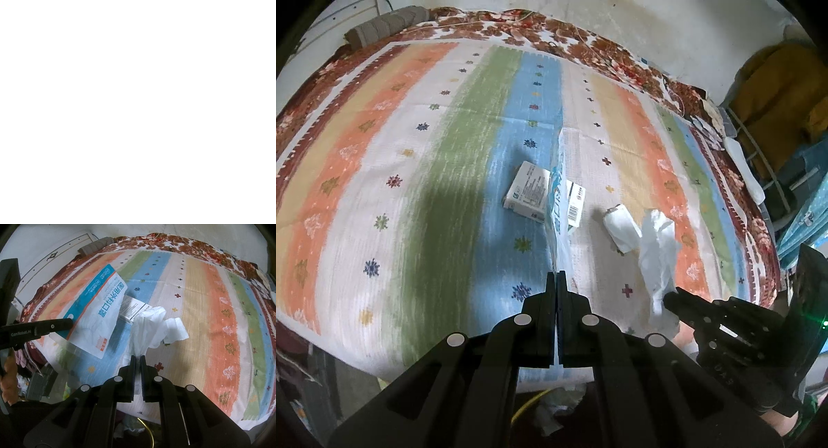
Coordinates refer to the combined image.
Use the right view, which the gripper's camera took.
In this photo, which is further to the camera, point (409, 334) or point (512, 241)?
point (512, 241)

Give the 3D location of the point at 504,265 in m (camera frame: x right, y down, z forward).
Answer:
(-0.060, 0.044, 0.241)

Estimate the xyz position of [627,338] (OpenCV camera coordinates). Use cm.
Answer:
(2.7, 4.2, 6.9)

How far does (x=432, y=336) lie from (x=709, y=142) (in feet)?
3.83

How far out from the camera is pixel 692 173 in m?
0.53

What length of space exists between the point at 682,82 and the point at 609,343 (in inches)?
54.92

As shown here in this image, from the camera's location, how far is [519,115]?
360 mm

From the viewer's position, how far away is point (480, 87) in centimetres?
36.4

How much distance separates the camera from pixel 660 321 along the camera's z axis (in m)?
0.17

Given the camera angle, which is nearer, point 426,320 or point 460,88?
point 426,320

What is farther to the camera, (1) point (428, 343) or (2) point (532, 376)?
(2) point (532, 376)

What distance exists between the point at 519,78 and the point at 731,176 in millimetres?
958

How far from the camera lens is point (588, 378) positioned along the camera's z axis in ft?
0.74

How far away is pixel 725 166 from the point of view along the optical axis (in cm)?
72.8

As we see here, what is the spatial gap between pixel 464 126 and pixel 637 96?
2.178 feet

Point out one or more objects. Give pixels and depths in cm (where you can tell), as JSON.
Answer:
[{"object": "flat blue-and-white mask package", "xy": [558, 206], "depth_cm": 14.0}, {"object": "striped bedspread", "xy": [414, 171], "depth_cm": 24.2}, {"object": "floor", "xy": [578, 428]}, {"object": "mustard garment", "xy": [773, 93]}, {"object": "small white printed box", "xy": [529, 192], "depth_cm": 26.6}]

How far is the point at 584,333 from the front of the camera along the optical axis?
0.239 feet

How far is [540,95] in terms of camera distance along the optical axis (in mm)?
414
